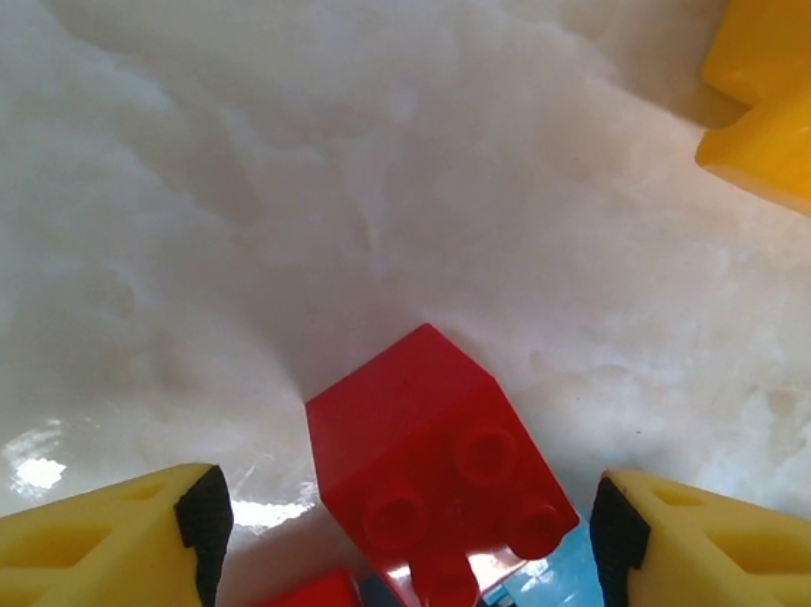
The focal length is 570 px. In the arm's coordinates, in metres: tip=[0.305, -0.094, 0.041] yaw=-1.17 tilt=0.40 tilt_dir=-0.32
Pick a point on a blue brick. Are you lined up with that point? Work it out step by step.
Blue brick: pixel (559, 593)
Spot straight below the gripper: (410, 494)
Error right in the picture ~ 0.041 m
Error up in the picture ~ -0.040 m
Picture right, in the arm's axes = (cos(yaw), sin(yaw)) = (cos(-1.17), sin(-1.17)) = (0.390, -0.921)
Picture up, in the arm's axes = (-sin(yaw), cos(yaw)) = (0.921, 0.390)
Move = error right * picture right + error up * picture up = 0.041 * (0.390, -0.921) + (-0.040) * (0.921, 0.390) = (-0.021, -0.053) m
Goal = tip + move = (0.305, -0.094) + (-0.021, -0.053) = (0.284, -0.147) m
Length of the move = sqrt((-0.021)**2 + (-0.053)**2) = 0.057 m
Lined up (within 0.02 m)? 0.057 >= 0.02, so no
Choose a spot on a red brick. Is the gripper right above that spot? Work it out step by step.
Red brick: pixel (429, 471)
Spot straight below the gripper: (410, 494)
Error right in the picture ~ 0.001 m
Error up in the picture ~ 0.007 m
Picture right, in the arm's axes = (cos(yaw), sin(yaw)) = (cos(-1.17), sin(-1.17)) = (0.390, -0.921)
Picture up, in the arm's axes = (-sin(yaw), cos(yaw)) = (0.921, 0.390)
Move = error right * picture right + error up * picture up = 0.001 * (0.390, -0.921) + 0.007 * (0.921, 0.390) = (0.007, 0.002) m
Goal = tip + move = (0.305, -0.094) + (0.007, 0.002) = (0.312, -0.092) m
Length of the move = sqrt(0.007**2 + 0.002**2) = 0.007 m
Lined up (within 0.02 m)? 0.007 < 0.02, so yes
